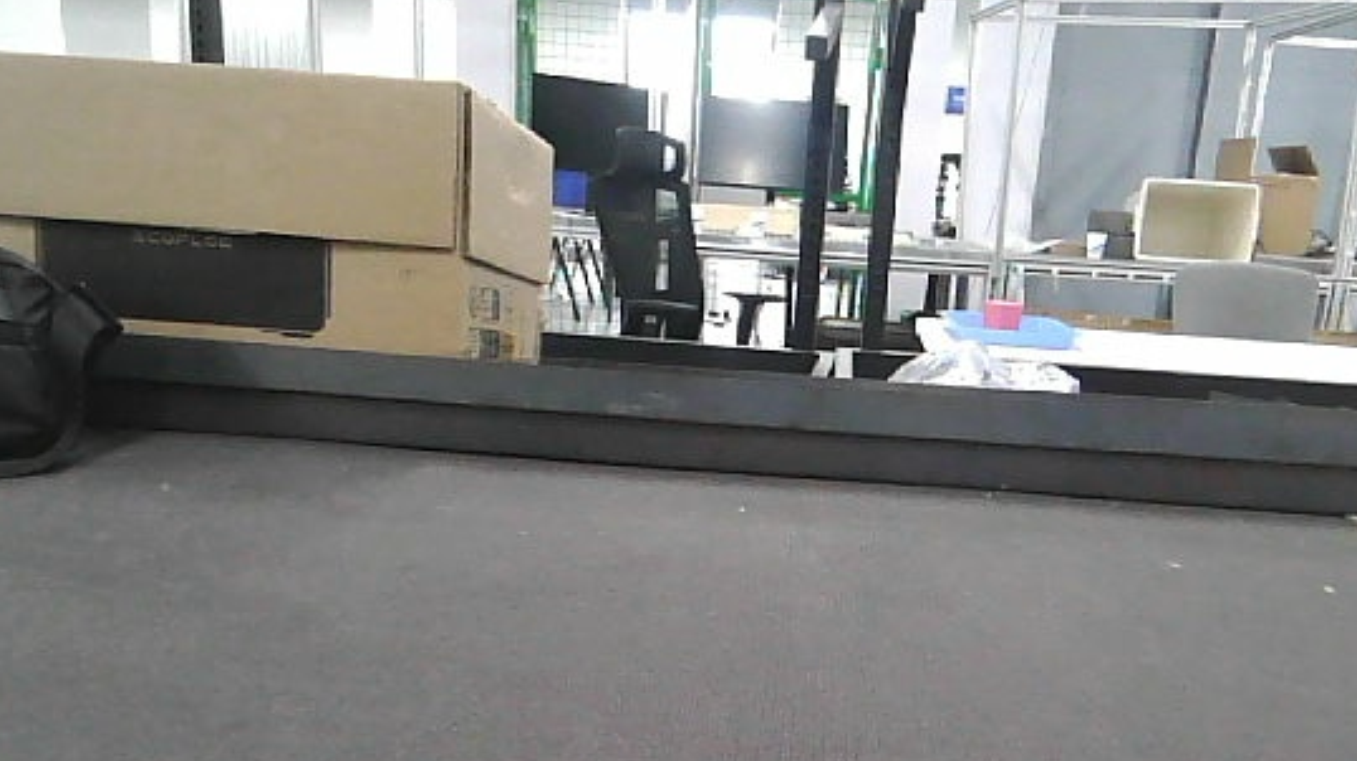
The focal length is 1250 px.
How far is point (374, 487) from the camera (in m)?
0.906
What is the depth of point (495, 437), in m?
1.016
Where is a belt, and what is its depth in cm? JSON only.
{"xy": [351, 699], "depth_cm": 56.2}
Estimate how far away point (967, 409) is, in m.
0.975
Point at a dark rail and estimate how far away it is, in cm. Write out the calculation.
Location: (833, 432)
Edge pixels: (841, 479), (848, 381)
Apparent size = sqrt((848 - 841)^2 + (479 - 381)^2) = 98 px
Actual size: about 7.8 cm
Depth = focal length * actual size / apparent size = 1250 * 7.8 / 98 = 99.5 cm
